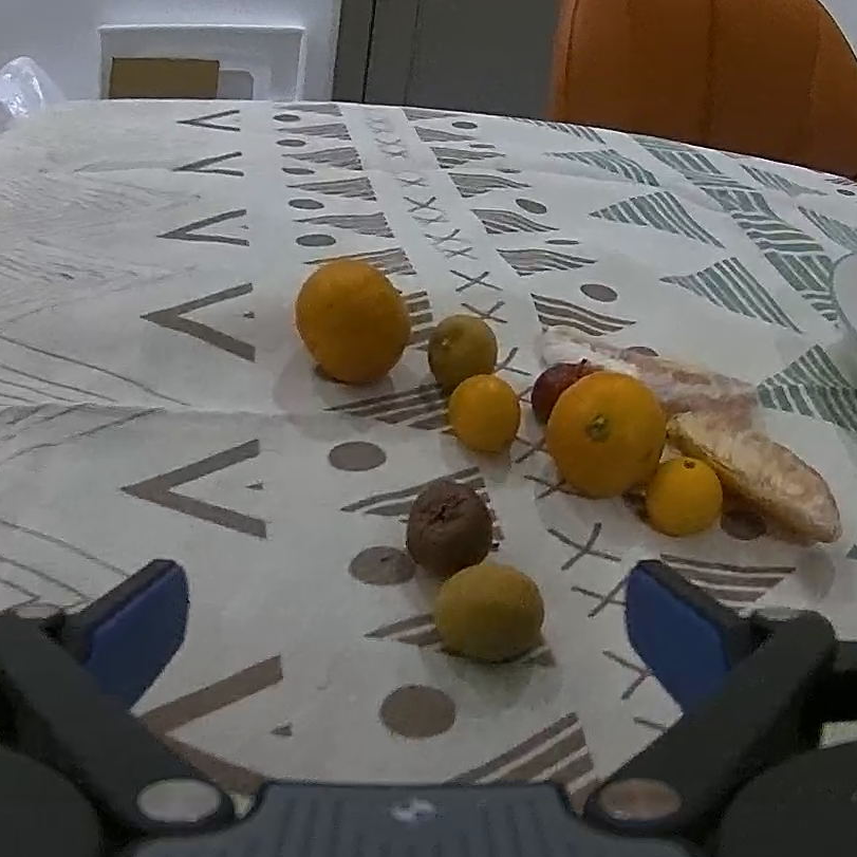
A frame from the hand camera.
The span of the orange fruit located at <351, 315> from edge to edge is 3.6 cm.
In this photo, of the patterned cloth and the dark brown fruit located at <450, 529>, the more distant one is the patterned cloth.
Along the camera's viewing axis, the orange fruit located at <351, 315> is 26.0 cm out.
